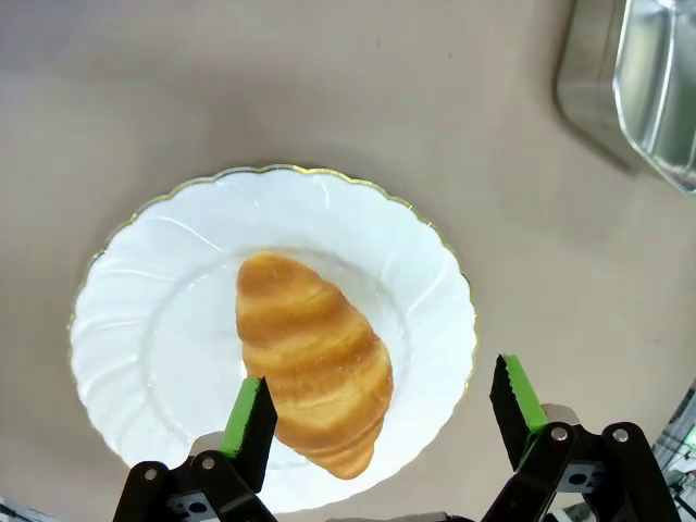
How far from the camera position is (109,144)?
0.485 ft

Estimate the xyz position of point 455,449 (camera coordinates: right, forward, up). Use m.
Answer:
(0.085, 0.282, -0.145)

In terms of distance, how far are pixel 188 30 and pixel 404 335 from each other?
0.606ft

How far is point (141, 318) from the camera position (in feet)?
0.557

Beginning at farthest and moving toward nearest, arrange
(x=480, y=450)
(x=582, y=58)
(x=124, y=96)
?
1. (x=480, y=450)
2. (x=582, y=58)
3. (x=124, y=96)

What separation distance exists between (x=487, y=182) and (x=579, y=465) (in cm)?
15.6

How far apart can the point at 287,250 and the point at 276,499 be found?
17.8 cm

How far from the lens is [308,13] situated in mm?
150

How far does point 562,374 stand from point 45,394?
37.6cm

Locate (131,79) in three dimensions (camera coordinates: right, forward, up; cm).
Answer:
(-9.5, 14.1, 8.2)

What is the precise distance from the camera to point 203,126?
157mm

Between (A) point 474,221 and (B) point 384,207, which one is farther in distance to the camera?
(A) point 474,221

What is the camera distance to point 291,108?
0.540 ft

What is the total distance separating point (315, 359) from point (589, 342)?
24.4 centimetres

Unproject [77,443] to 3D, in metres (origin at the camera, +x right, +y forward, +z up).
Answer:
(-0.177, 0.197, -0.116)

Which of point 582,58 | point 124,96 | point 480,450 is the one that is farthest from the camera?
point 480,450

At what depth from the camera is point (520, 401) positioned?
0.107 m

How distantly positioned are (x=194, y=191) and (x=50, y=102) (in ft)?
0.285

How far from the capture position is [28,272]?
15.5 centimetres

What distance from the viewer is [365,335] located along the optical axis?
18.2 cm

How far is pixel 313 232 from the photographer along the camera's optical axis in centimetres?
17.6

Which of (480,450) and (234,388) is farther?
(480,450)

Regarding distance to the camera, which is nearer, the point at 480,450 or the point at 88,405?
the point at 88,405
